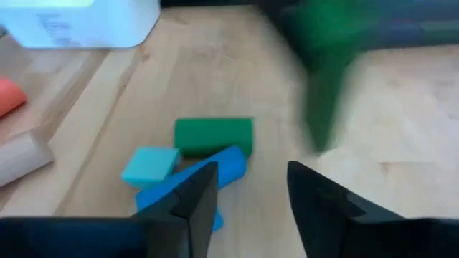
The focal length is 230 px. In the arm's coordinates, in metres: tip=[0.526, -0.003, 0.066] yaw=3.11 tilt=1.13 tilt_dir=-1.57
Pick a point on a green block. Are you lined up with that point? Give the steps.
Green block: at (206, 135)
Going straight down, the gripper lands at: (254, 224)
Error right in the image ~ -0.032 m
Error up in the image ~ 0.056 m
Image right, in the arm's axes = (cos(yaw), sin(yaw)) = (cos(3.11), sin(3.11)) = (-1.000, 0.032)
Image up, in the arm's axes = (-sin(yaw), cos(yaw)) = (-0.032, -1.000)
Move = error right * image right + error up * image up = -0.032 * (-1.000, 0.032) + 0.056 * (-0.032, -1.000) = (0.030, -0.057) m
Target = tip + move = (0.526, -0.003) + (0.030, -0.057) = (0.556, -0.060) m
Length of the move = sqrt(0.030**2 + (-0.057)**2) = 0.064 m
Lined up (within 0.02 m)? 0.064 >= 0.02, so no
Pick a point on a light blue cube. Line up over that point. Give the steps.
Light blue cube: at (153, 160)
Going straight down, the gripper lands at: (254, 224)
Error right in the image ~ -0.070 m
Error up in the image ~ 0.040 m
Image right, in the arm's axes = (cos(yaw), sin(yaw)) = (cos(3.11), sin(3.11)) = (-1.000, 0.032)
Image up, in the arm's axes = (-sin(yaw), cos(yaw)) = (-0.032, -1.000)
Move = error right * image right + error up * image up = -0.070 * (-1.000, 0.032) + 0.040 * (-0.032, -1.000) = (0.069, -0.042) m
Target = tip + move = (0.526, -0.003) + (0.069, -0.042) = (0.595, -0.045) m
Length of the move = sqrt(0.069**2 + (-0.042)**2) = 0.081 m
Lined up before the move (within 0.02 m)? 0.081 >= 0.02, so no
